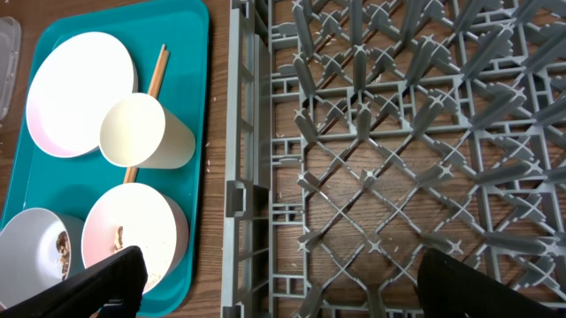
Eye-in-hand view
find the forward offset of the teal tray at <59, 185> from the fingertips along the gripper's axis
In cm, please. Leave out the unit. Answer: 27.7
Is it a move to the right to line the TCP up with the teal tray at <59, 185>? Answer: no
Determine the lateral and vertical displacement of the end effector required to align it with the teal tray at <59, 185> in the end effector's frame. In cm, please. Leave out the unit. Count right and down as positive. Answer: -31.6, 13.2
